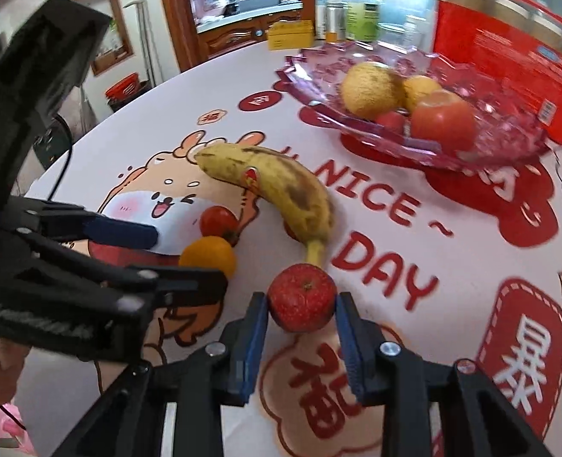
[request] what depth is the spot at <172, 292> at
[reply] 9.4 cm
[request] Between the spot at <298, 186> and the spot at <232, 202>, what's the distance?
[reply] 6.6 cm
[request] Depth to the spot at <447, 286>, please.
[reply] 13.9 cm
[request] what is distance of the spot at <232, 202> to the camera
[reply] 20.4 cm
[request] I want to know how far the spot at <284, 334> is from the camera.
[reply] 13.8 cm
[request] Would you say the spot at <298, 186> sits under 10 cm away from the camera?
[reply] No
